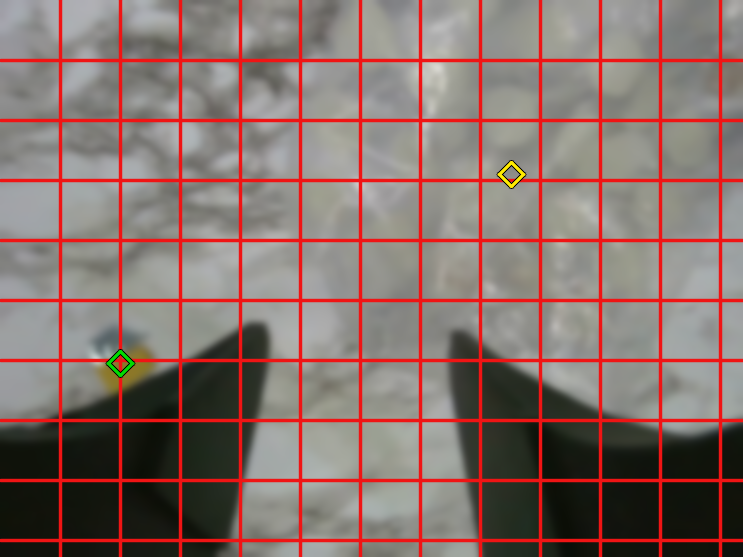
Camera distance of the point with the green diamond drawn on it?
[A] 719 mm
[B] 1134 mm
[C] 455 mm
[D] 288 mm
D
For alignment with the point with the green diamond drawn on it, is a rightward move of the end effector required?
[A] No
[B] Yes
A
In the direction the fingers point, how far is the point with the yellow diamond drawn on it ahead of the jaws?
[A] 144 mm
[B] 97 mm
A
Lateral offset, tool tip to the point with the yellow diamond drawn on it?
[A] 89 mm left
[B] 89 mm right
B
